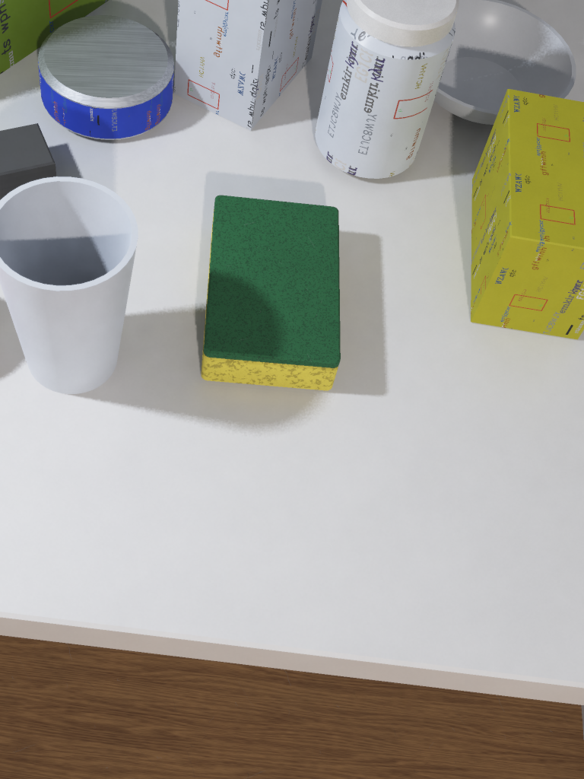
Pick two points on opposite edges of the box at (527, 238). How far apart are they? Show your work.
Physical span: about 14.2 cm
Edge pixels: (527, 92), (527, 331)
Span in pixels = 331 - 92 = 239 px
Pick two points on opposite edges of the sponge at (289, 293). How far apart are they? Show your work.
Physical span: about 7.3 cm
Edge pixels: (208, 287), (339, 297)
Span in pixels = sqrt((339 - 208)^2 + (297 - 287)^2) = 131 px
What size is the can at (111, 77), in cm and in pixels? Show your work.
Physical span: about 8.2 cm
Edge pixels: (39, 77), (172, 77)
Span in pixels = 172 - 39 = 133 px
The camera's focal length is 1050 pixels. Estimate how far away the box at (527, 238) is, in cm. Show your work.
Distance from the camera = focal length * physical span / span in pixels = 1050 * 14.2 / 239 = 62.4 cm
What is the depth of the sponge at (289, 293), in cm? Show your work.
Distance from the camera = focal length * physical span / span in pixels = 1050 * 7.3 / 131 = 58.5 cm
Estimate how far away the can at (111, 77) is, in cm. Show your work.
Distance from the camera = focal length * physical span / span in pixels = 1050 * 8.2 / 133 = 64.7 cm
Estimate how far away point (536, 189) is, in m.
0.586
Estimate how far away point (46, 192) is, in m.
0.513
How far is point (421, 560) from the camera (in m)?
0.542
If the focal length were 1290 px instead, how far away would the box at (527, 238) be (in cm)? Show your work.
Distance from the camera = focal length * physical span / span in pixels = 1290 * 14.2 / 239 = 76.6 cm
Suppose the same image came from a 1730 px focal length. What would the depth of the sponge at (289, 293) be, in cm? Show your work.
Distance from the camera = focal length * physical span / span in pixels = 1730 * 7.3 / 131 = 96.4 cm
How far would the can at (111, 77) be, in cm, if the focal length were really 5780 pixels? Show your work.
Distance from the camera = focal length * physical span / span in pixels = 5780 * 8.2 / 133 = 356.4 cm
